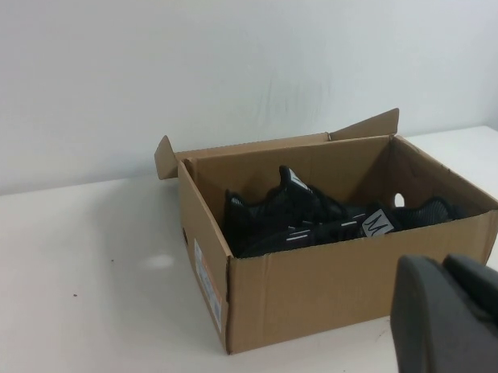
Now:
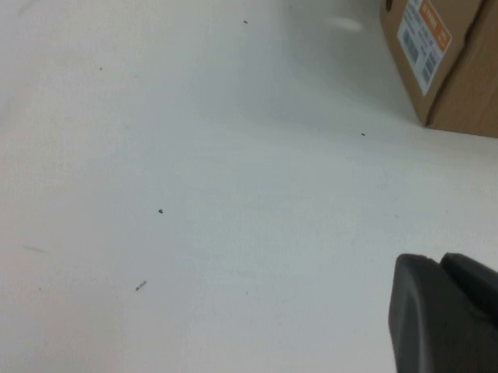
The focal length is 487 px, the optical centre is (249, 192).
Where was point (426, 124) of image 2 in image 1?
[228, 352]
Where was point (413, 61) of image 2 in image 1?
[209, 299]
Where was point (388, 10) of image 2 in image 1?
[187, 244]
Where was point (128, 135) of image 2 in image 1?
out of view
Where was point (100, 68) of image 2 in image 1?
out of view
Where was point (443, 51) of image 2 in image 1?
[220, 305]
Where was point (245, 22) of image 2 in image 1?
[75, 295]
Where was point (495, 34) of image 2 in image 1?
[244, 295]
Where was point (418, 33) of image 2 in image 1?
[205, 279]
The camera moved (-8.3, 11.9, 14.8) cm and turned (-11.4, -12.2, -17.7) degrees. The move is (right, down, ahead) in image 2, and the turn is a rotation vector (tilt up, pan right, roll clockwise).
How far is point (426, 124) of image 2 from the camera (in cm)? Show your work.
Match in image 1: (228, 352)
Lens distortion: small
With the camera's turn undone = (228, 352) rotated by (11.4, 12.2, 17.7) degrees = (298, 254)
Parallax in y = 254 − 124 = 130 px
Pixels from centre = 254 − 192 = 62 px
Depth = (focal length × move down − pixels from centre × move ahead) ÷ parallax = (487 × 11.9 − 62 × 14.8) ÷ 130 = (5795.3 − 917.6) ÷ 130 = 4877.7 ÷ 130 = 37.5 cm
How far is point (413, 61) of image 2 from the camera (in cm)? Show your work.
Match in image 1: (209, 299)
Lens distortion: small
With the camera's turn undone = (209, 299) rotated by (11.4, 12.2, 17.7) degrees = (296, 201)
Parallax in y = 201 − 61 = 140 px
Pixels from centre = 201 − 192 = 9 px
Depth = (focal length × move down − pixels from centre × move ahead) ÷ parallax = (487 × 11.9 − 9 × 14.8) ÷ 140 = (5795.3 − 133.2) ÷ 140 = 5662.1 ÷ 140 = 40.4 cm
